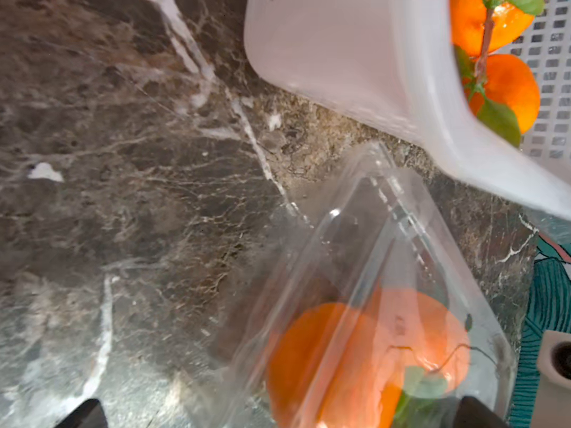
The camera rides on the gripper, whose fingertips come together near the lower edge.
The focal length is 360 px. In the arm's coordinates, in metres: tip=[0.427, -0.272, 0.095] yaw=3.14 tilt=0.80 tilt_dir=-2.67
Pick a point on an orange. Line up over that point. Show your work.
Orange: pixel (467, 8)
Going straight down, the gripper lands at: (157, 325)
Offset right in the picture ≈ 0.167 m
Offset up in the picture ≈ 0.143 m
Picture right, in the arm's axes = (cos(yaw), sin(yaw)) = (cos(3.14), sin(3.14)) = (-1.000, 0.002)
Picture up, in the arm's axes = (-sin(yaw), cos(yaw)) = (-0.002, -1.000)
Move = offset right × picture right + offset up × picture up = 0.167 × (-1.000, 0.002) + 0.143 × (-0.002, -1.000) = (-0.167, -0.143) m
New position = tip + move = (0.427, -0.272) + (-0.167, -0.143) = (0.260, -0.415) m
Distance to move = √((-0.167)² + (-0.143)²) = 0.220 m
Lined up before the move (within 0.02 m)? 0.220 ≥ 0.02, so no
